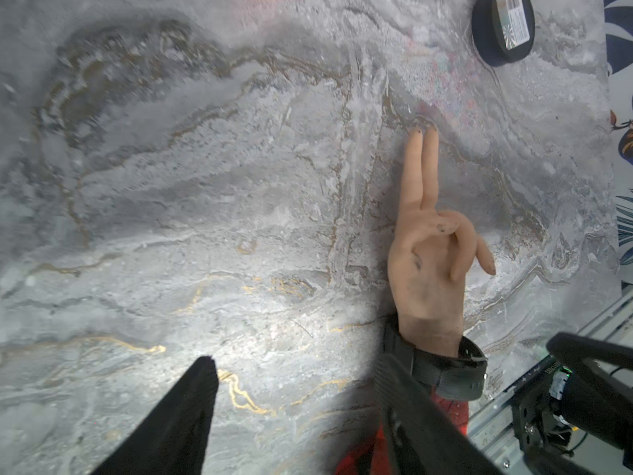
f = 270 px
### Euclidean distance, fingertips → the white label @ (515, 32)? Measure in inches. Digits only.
15.6

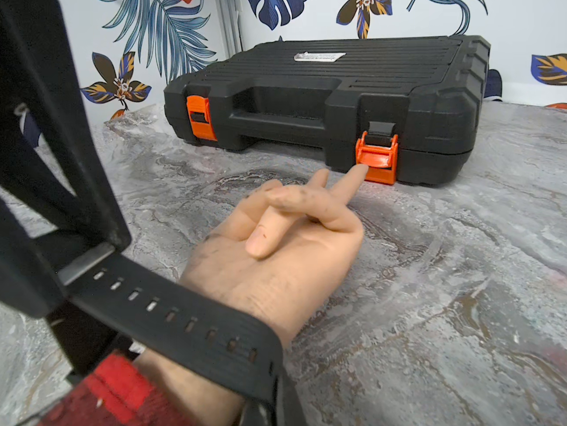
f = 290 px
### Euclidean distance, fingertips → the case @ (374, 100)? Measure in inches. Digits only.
9.8

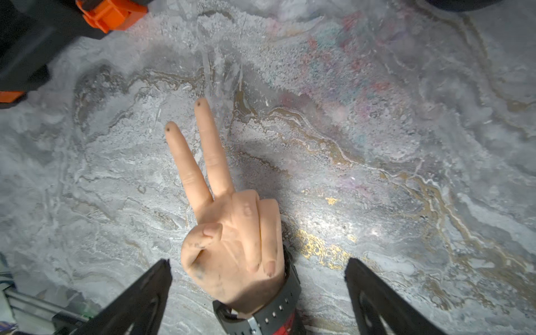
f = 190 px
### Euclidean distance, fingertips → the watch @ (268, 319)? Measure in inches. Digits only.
3.4

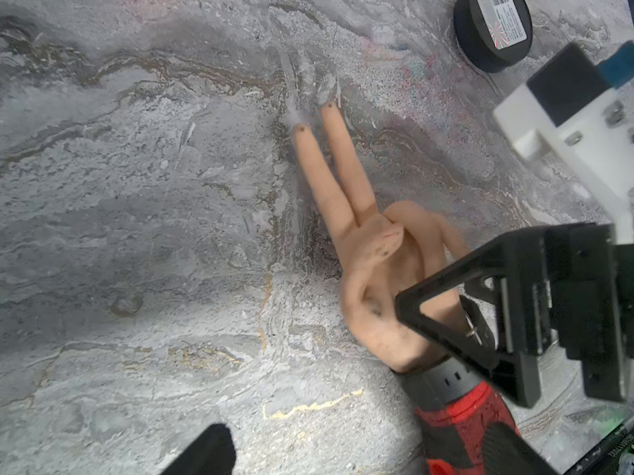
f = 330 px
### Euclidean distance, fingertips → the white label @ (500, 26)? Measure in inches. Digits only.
13.6

